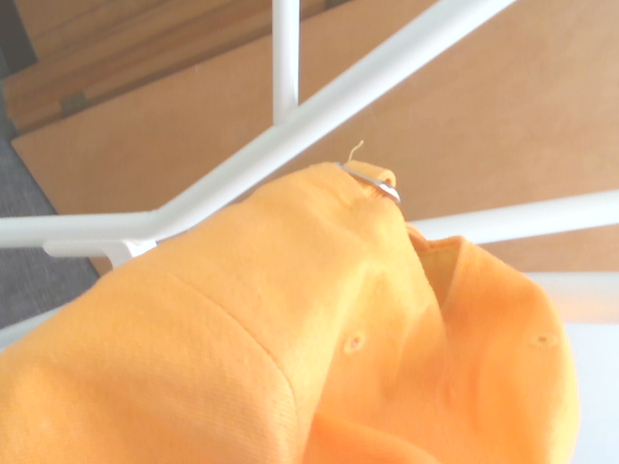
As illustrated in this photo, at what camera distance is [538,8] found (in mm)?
1442

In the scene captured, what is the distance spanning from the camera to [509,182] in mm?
1600

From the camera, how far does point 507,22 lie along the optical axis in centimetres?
147.3

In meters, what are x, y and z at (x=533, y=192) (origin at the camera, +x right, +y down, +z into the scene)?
(0.522, -0.092, 1.591)

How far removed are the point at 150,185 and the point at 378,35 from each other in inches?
30.84

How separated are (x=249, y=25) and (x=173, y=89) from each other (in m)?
0.270

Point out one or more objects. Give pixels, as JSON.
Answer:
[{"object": "cap", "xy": [303, 371]}]

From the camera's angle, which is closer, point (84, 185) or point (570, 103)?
point (570, 103)

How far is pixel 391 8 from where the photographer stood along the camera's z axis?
5.034ft

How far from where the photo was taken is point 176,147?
187.7 cm

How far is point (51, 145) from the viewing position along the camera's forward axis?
2032mm

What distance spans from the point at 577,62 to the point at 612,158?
225 millimetres

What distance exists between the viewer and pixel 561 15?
4.693 feet

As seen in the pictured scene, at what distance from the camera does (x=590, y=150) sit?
1.512 m

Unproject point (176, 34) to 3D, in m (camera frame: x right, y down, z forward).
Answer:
(-0.344, -0.514, 1.806)

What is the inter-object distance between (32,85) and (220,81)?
2.091 ft
